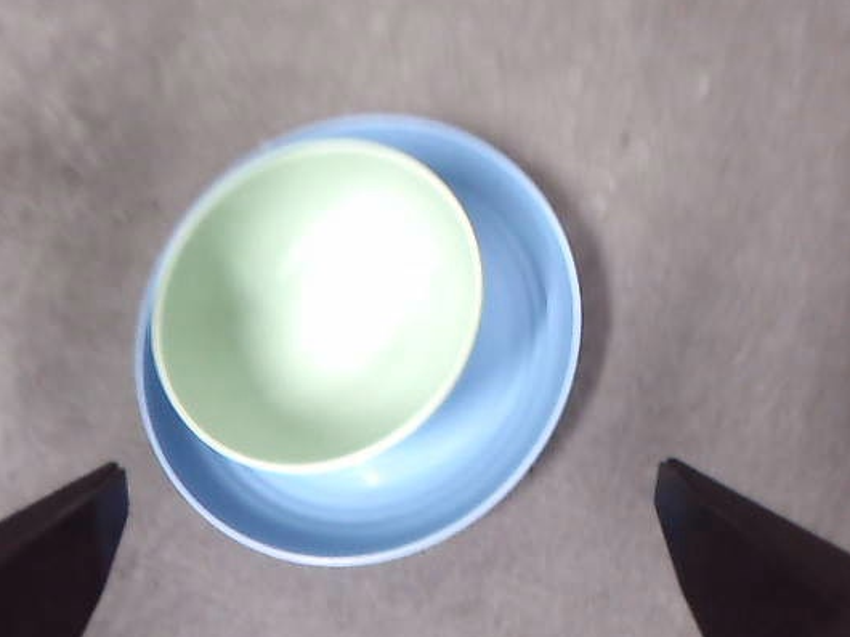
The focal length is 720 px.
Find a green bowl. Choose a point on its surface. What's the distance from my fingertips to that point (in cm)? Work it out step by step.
Where the fingertips would meet: at (397, 484), depth: about 12.3 cm
Green bowl: at (319, 300), depth: about 34.8 cm
Forward = object depth - fingertip depth = 34.8 - 12.3 = 22.5 cm
Right of the fingertips: about -3.5 cm
Down from the fingertips: about -3.4 cm
Total distance = sqrt(forward^2 + right^2 + down^2) = sqrt(22.5^2 + (-3.5)^2 + (-3.4)^2) = 23.0 cm
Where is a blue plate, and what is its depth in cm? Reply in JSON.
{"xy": [390, 506], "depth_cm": 30.1}
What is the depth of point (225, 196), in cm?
31.9
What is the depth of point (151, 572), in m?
0.328
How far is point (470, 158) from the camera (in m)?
0.326
